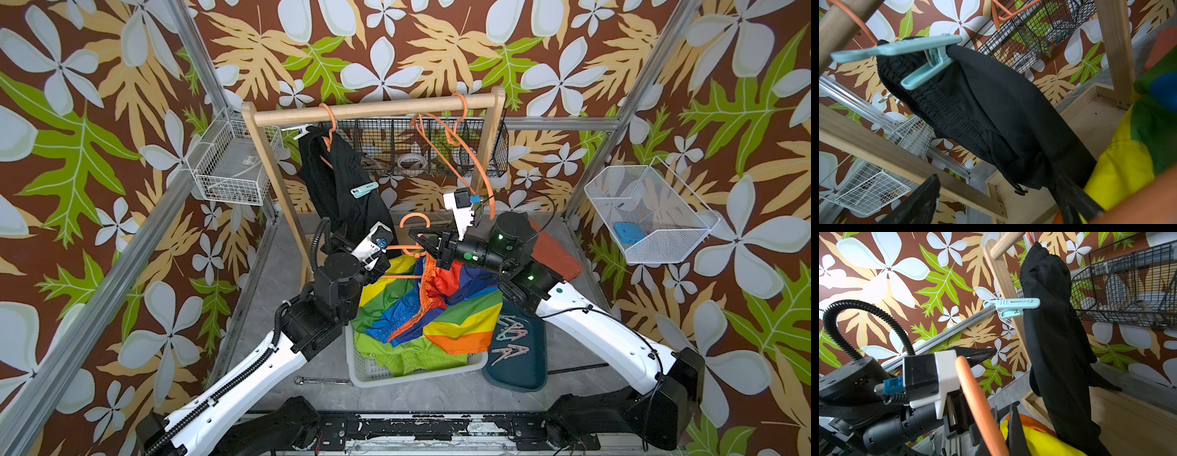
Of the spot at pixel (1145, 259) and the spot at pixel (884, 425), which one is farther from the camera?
The spot at pixel (1145, 259) is farther.
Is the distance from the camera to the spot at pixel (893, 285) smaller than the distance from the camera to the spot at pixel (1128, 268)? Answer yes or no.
no
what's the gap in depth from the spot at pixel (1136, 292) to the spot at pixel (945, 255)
5.9 in farther.
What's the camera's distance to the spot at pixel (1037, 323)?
Approximately 6.5 in.
